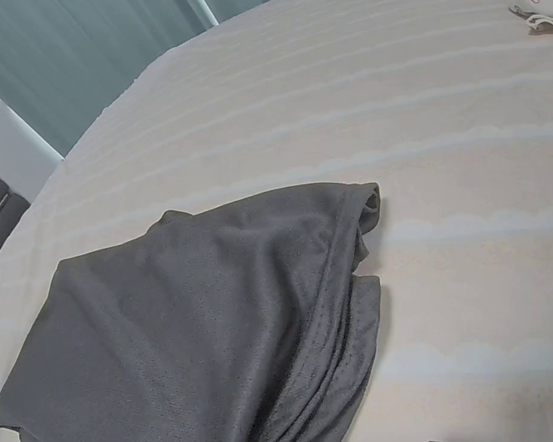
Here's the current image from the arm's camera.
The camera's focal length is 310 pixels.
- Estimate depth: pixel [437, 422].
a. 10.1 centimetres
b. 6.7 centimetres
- a
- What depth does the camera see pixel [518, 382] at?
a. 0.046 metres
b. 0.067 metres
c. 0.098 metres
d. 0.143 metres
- c
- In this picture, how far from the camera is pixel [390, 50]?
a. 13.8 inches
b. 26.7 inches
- a
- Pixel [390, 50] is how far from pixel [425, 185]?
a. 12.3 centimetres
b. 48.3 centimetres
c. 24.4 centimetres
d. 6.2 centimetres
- c
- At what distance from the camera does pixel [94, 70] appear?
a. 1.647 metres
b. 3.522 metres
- a
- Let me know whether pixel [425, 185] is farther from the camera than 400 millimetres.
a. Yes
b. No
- b
